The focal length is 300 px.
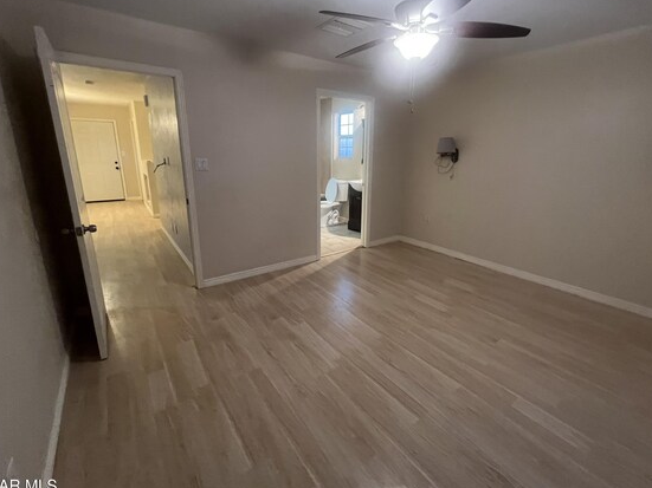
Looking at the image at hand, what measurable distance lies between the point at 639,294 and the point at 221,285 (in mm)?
3863

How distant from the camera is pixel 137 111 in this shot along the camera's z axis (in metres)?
6.69

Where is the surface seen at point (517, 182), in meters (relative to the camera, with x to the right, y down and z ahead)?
(2.12, -0.69, 3.20)

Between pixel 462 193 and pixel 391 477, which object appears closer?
pixel 391 477

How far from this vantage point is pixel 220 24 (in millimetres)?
2418

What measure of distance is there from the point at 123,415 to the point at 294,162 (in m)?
2.58

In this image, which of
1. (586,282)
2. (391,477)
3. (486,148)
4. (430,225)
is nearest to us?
(391,477)

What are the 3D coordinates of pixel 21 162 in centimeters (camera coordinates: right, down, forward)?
(-175, -48, 185)

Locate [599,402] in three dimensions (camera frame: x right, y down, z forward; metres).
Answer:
(1.54, 0.89, 1.67)

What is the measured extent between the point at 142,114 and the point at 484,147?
681 centimetres

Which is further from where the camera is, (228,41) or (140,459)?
(228,41)

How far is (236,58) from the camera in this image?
279cm

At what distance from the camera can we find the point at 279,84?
3.07m

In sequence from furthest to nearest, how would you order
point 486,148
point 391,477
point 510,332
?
1. point 486,148
2. point 510,332
3. point 391,477

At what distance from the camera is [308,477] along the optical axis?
4.46ft

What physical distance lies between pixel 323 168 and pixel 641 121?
5.50 meters

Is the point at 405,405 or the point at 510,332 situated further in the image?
the point at 510,332

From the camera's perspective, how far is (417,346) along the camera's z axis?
7.15 feet

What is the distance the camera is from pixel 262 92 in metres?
3.00

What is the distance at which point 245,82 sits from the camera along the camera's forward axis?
290 cm

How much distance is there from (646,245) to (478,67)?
2.43 meters

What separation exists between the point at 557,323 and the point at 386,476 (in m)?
2.00

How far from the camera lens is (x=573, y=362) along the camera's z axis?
6.49 ft
